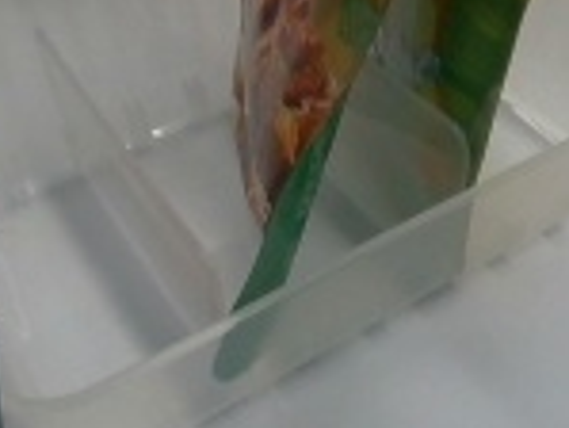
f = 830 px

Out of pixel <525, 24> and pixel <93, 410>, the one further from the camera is pixel <525, 24>.
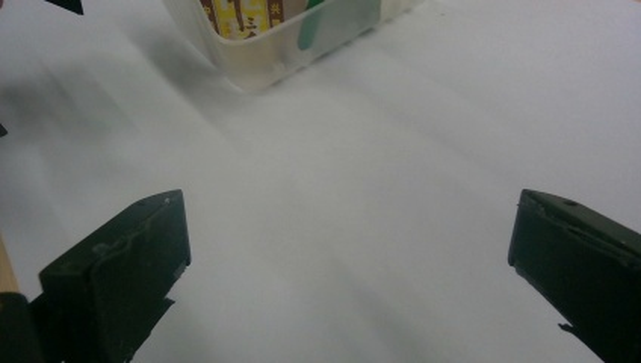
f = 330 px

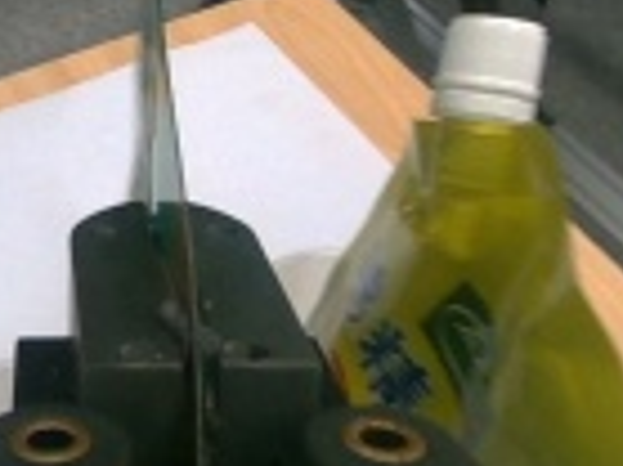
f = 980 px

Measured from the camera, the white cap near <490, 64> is 8.3 inches away.
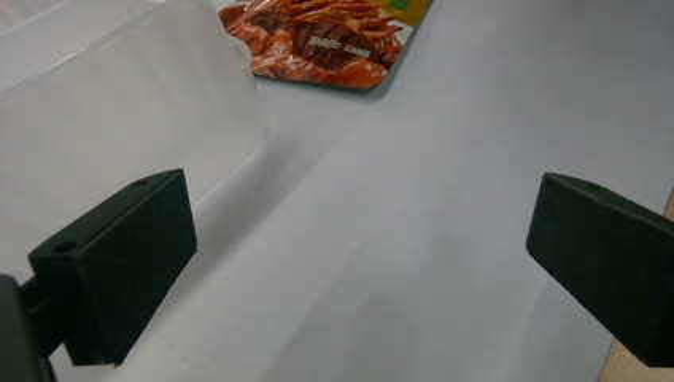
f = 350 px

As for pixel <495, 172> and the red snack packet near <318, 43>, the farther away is the red snack packet near <318, 43>.
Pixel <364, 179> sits 7.0 inches from the camera.
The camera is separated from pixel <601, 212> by 2.8 inches.
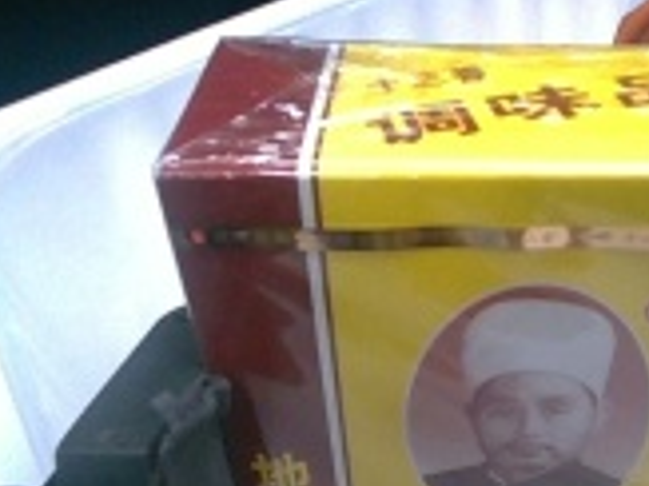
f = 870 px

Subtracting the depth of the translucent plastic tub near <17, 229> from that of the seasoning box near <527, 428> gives -3.0 inches.
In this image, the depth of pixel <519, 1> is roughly 7.4 inches.
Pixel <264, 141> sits 2.5 inches from the camera.
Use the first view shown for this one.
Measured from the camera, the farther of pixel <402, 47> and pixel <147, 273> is pixel <147, 273>.
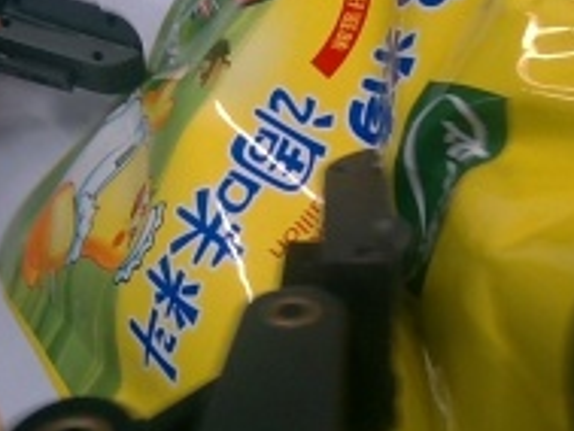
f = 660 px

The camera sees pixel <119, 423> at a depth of 2.4 inches.
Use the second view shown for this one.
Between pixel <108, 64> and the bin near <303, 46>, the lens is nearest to the bin near <303, 46>.
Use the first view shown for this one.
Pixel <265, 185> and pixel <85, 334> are 3.4 inches apart.
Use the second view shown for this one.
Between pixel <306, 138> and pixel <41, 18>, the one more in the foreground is pixel <306, 138>.
